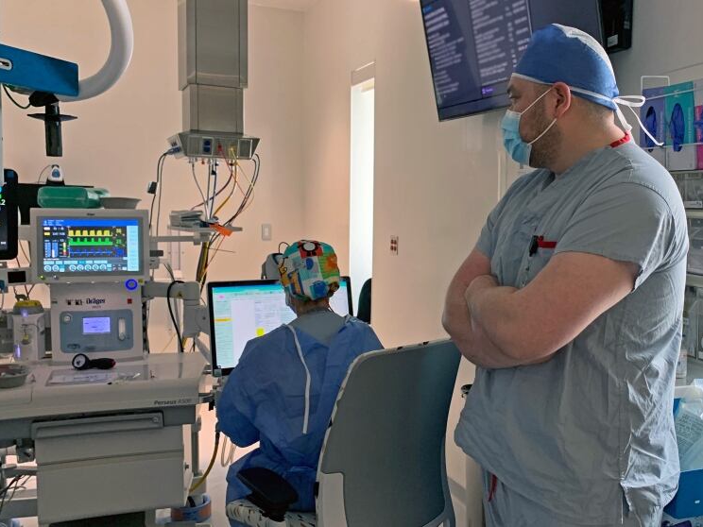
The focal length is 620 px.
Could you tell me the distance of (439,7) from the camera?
2.50 metres

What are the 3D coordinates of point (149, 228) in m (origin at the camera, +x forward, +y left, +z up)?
(2.27, 0.73, 0.13)

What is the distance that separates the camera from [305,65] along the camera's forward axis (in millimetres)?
4785

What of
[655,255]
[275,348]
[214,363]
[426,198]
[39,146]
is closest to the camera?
[655,255]

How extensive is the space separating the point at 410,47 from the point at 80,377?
2.22m

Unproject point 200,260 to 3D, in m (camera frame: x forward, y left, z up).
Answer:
(2.48, 0.60, 0.01)

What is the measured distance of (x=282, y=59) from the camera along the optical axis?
475cm

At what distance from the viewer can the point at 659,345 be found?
3.76 ft

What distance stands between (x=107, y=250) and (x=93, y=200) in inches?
11.0

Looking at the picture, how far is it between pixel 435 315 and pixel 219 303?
48.2 inches

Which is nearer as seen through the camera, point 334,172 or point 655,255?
point 655,255

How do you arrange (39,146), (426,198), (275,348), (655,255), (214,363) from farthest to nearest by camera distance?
(39,146) → (426,198) → (214,363) → (275,348) → (655,255)

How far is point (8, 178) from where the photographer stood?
2.31m

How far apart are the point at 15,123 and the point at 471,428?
383 cm

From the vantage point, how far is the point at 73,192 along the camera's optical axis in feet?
7.62

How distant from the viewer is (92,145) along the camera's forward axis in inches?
166

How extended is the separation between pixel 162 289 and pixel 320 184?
2388mm

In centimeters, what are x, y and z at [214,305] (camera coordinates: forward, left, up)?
(221, 48, -15)

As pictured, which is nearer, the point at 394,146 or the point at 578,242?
the point at 578,242

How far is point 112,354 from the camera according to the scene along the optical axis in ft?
7.43

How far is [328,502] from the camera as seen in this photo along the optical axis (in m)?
1.39

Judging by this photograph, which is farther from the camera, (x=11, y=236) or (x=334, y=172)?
(x=334, y=172)

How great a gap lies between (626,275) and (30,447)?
1.95 metres
